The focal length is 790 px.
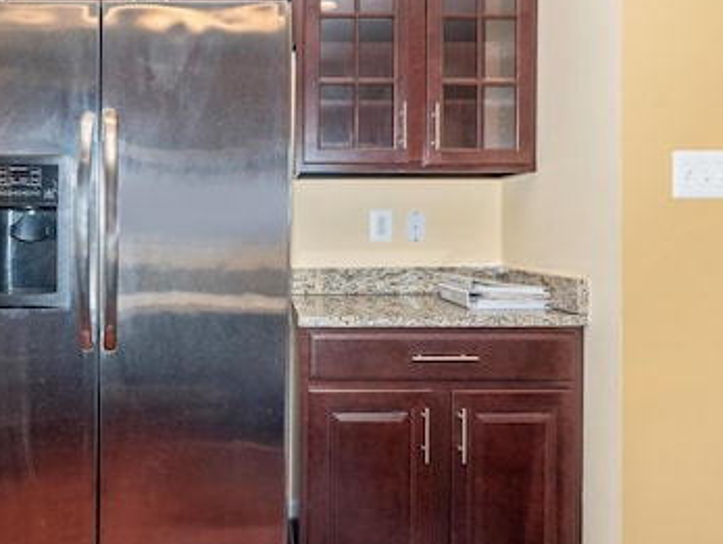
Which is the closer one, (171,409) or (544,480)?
(171,409)

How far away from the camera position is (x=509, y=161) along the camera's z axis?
286 centimetres

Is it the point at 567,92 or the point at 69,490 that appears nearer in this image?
the point at 69,490

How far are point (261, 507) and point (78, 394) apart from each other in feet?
1.88

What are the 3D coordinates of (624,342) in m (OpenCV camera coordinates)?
(0.70, 0.19, 2.24)

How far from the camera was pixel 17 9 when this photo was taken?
193cm

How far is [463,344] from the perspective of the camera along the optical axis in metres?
2.47

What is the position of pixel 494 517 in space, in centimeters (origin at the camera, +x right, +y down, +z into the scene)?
(39, 75, 249)

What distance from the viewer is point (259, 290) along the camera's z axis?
207 centimetres

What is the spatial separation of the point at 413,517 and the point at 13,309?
1334mm

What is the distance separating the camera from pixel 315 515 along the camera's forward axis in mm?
2412

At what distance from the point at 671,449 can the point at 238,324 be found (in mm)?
1221

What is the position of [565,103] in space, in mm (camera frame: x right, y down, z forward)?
(636, -536, 2598)

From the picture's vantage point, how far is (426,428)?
96.6 inches

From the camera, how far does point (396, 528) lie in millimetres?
2449

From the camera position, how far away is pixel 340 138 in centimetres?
282

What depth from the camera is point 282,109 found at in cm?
206

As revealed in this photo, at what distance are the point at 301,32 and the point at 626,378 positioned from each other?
1.54 m

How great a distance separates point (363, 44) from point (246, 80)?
2.85 feet

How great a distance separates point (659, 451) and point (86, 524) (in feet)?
5.09
